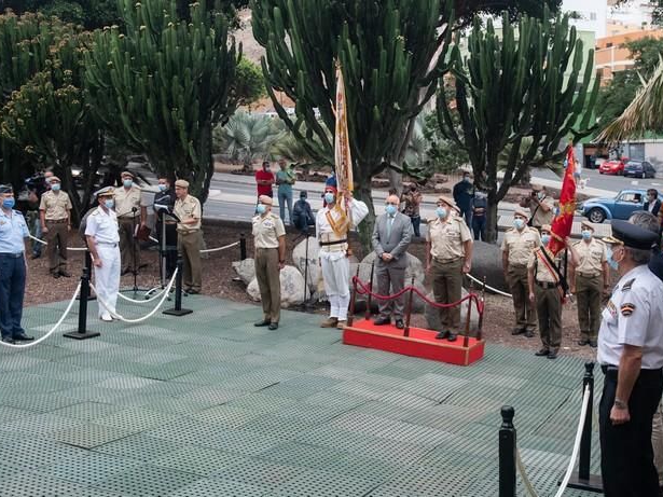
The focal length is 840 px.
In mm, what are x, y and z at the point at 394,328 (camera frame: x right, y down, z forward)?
(726, 926, 9688)

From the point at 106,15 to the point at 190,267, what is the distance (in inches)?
455

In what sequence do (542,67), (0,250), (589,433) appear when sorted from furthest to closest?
1. (542,67)
2. (0,250)
3. (589,433)

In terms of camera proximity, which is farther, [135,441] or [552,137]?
[552,137]

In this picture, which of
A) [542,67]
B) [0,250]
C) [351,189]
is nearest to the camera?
[0,250]

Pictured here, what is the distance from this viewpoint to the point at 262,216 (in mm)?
10377

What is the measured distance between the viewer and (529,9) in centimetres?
1943

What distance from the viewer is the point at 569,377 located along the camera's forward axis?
854 centimetres

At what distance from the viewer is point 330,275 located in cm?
1038

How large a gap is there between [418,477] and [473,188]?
37.5 feet

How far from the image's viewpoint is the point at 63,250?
43.7 ft

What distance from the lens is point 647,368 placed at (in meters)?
4.44

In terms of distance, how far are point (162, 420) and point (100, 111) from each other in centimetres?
958

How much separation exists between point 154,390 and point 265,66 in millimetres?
7660

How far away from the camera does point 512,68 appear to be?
13.6 metres

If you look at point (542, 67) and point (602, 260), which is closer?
point (602, 260)

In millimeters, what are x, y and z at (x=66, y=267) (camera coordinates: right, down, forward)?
(-4294, 314, 13579)

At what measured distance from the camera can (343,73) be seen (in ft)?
41.7

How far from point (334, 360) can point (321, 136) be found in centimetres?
606

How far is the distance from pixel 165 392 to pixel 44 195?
6842 millimetres

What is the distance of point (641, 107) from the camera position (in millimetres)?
9594

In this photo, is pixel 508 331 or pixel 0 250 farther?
pixel 508 331

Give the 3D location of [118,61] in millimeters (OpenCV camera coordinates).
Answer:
(-3609, -3154, 14173)
